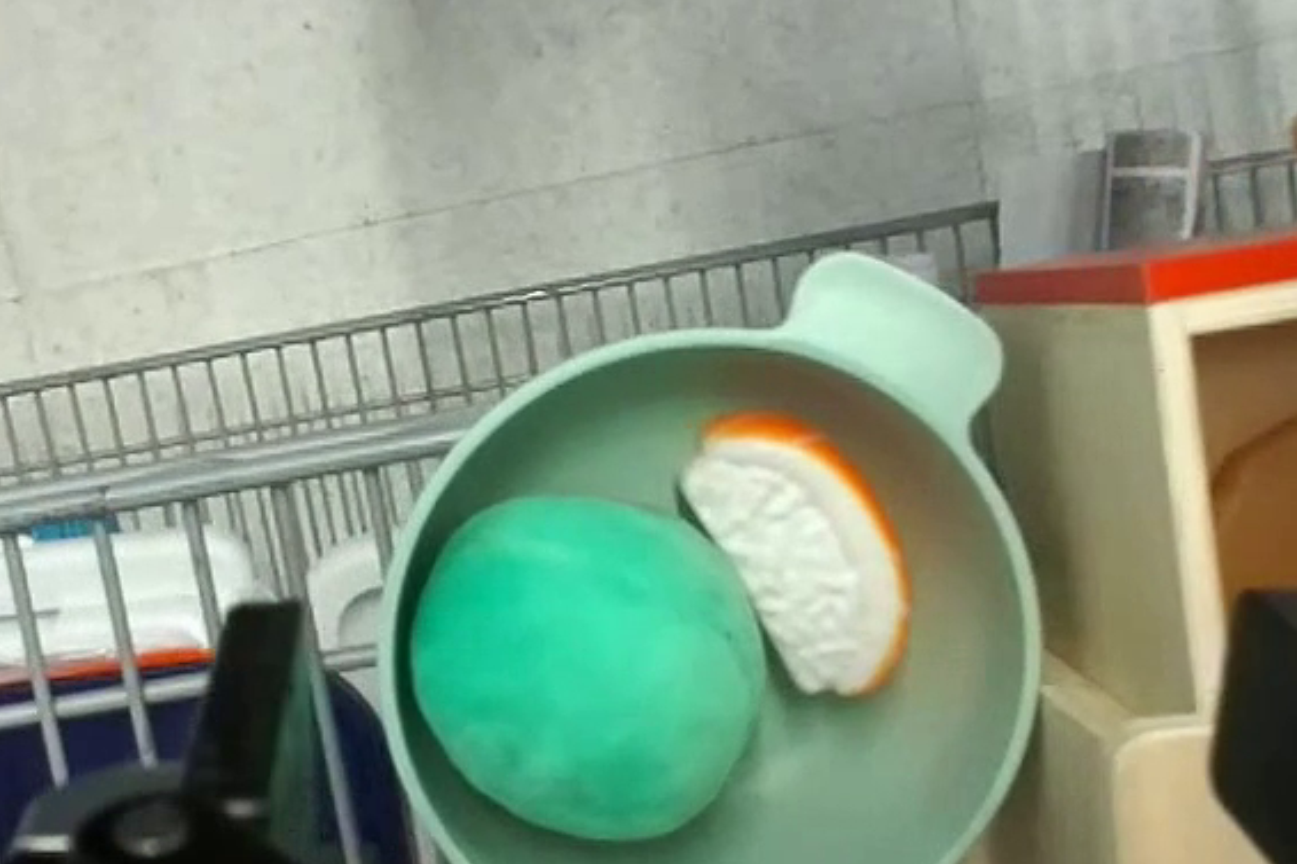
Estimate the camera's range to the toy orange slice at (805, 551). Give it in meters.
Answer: 0.315 m.
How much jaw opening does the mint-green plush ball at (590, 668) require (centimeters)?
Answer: 6.4 cm.
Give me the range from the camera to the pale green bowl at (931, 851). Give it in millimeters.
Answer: 307 mm.
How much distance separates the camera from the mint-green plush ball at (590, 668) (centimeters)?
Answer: 28.7 cm.
